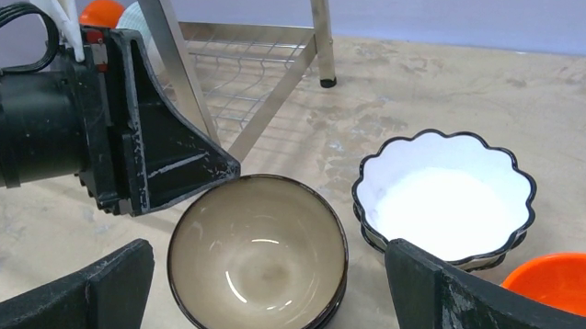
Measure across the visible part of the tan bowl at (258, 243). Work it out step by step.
True span ≈ 12.7 cm
Opposite edges: (174, 296), (342, 228)
Span in the image = √((342 − 174)² + (296 − 228)²) = 181 px
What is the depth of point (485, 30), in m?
0.557
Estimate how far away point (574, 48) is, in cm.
51.7
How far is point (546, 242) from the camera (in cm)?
35.1
